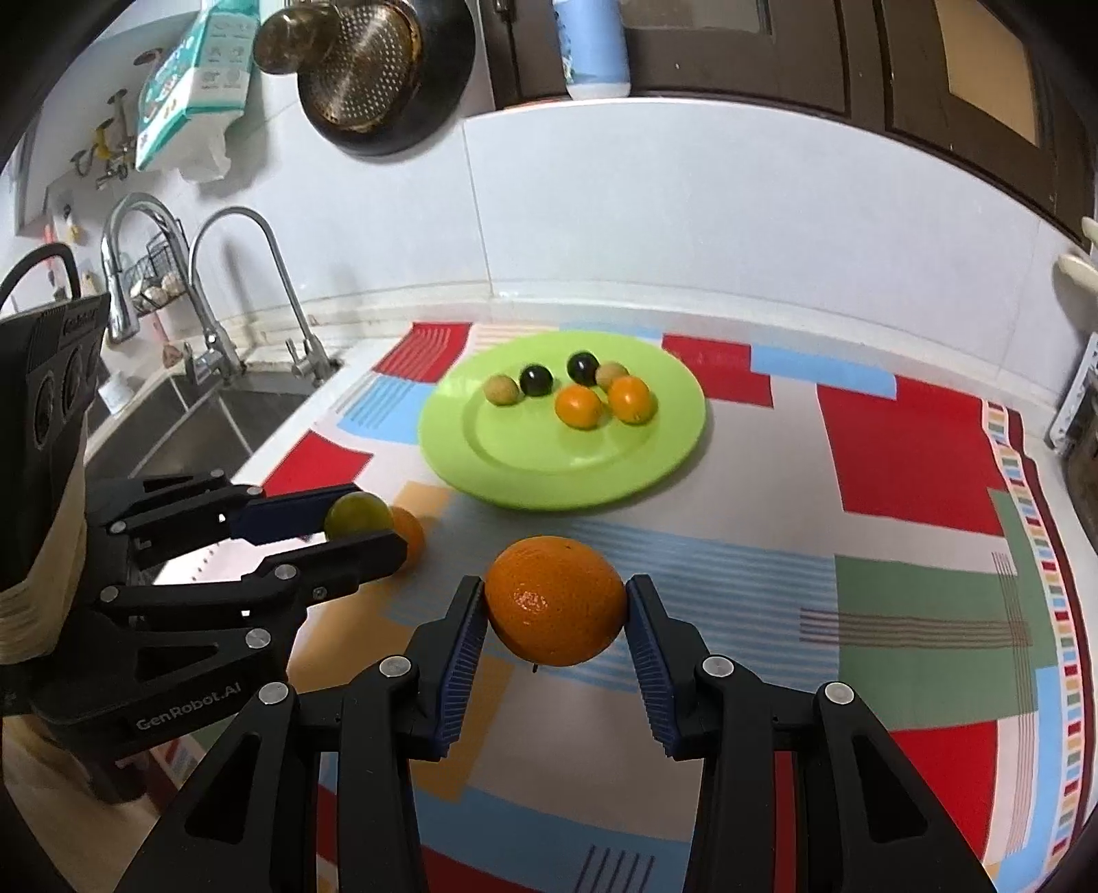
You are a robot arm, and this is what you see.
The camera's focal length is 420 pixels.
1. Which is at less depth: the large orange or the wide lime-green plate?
the large orange
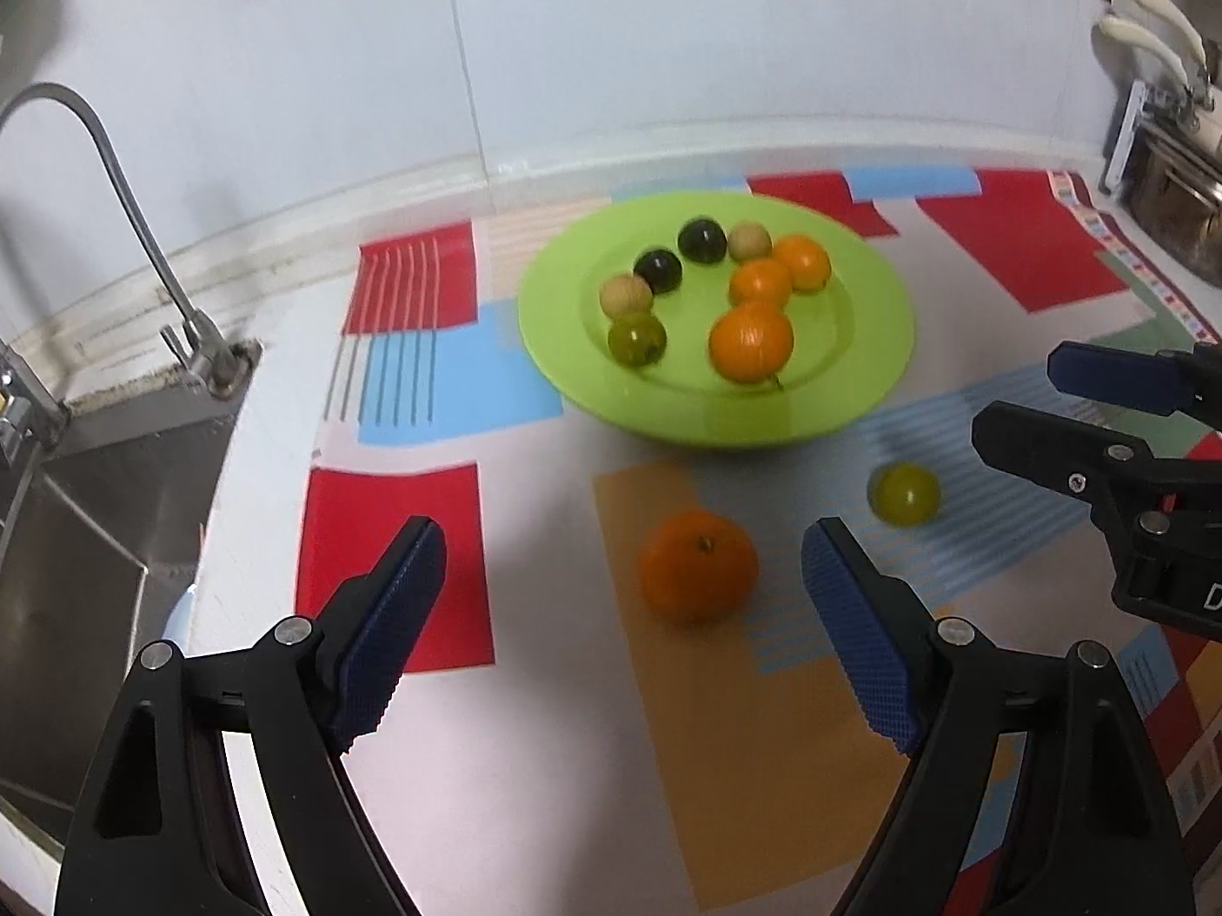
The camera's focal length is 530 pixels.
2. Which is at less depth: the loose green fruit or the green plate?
the loose green fruit
